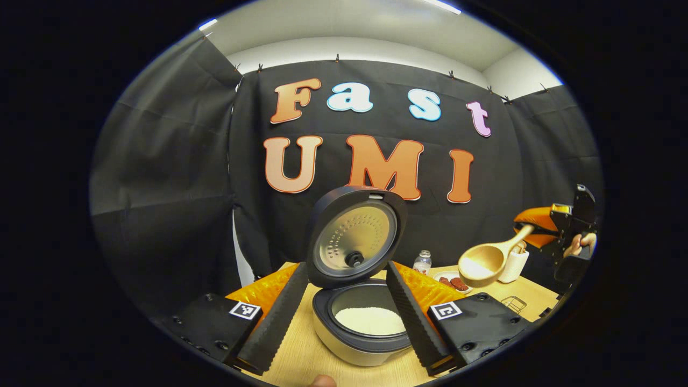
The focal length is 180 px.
Query: quick q: the surface at (262,237) under 2000 mm from the cam?
Result: yes
Query: Camera distance of the surface at (311,177) (millimetres)? Roughly is fine.
Result: I'd estimate 750 mm.
Query: Could you check which is nearer to the camera, the surface at (311,179) or the surface at (410,312)?
Result: The surface at (410,312) sits closer.
Query: How far into the scene is the surface at (482,213), counting from the camera (millimetres)? Roughly is fine.
Result: The depth is 702 mm.
Query: In this picture, how far from the camera is the surface at (269,136) (millimetres)? Roughly is fine.
Result: Roughly 777 mm.
Query: Please report the distance between the lens and the surface at (473,220). In millimetres, please. Roughly is fine.
Result: The camera is 706 mm from the surface at (473,220).
